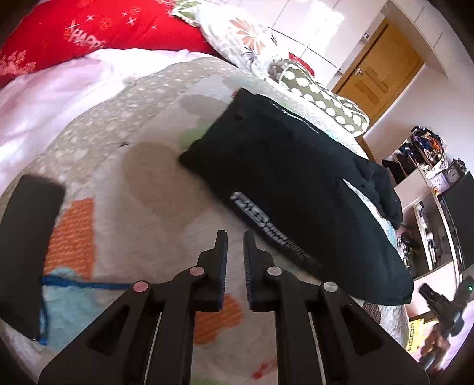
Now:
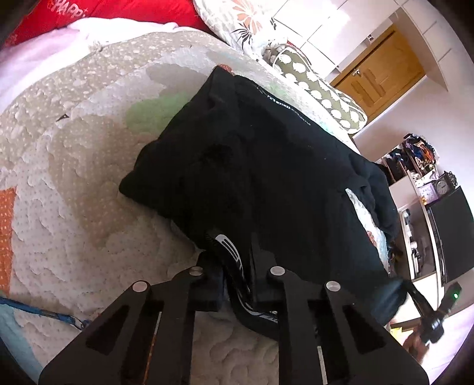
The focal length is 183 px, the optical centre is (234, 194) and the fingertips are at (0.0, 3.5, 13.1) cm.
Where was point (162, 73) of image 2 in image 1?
[193, 104]
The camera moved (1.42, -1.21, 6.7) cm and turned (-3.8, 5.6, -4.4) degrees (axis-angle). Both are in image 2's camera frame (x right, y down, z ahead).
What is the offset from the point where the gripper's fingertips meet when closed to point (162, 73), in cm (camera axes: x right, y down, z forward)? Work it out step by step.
Match in image 1: (193, 104)
Lens distortion: too large to triangulate
Depth by eye ≈ 19.7 cm
Right of the camera ≈ -9.9 cm
Down from the camera ≈ -16.5 cm
From the fingertips = (right, down, depth) − fingertips = (-9.9, -16.5, 19.7) − (0.0, 3.5, 13.1) = (-9.9, -20.0, 6.6) cm
If I closed now, would that point be between the fingertips? no
